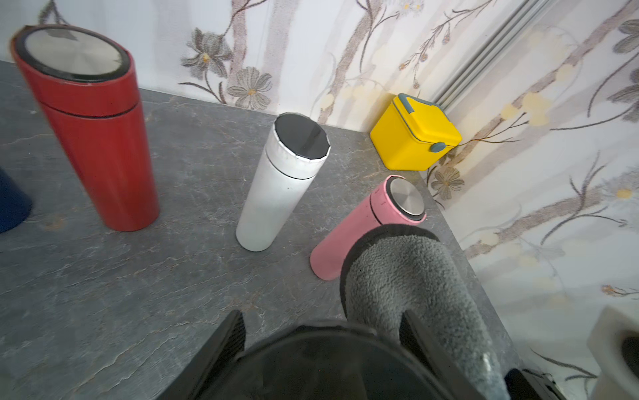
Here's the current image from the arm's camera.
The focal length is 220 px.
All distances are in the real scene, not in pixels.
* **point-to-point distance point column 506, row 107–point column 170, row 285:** 86 centimetres
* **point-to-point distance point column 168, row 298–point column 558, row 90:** 88 centimetres
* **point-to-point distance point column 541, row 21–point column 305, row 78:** 61 centimetres
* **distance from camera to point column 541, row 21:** 56 centimetres
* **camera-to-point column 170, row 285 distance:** 29 centimetres
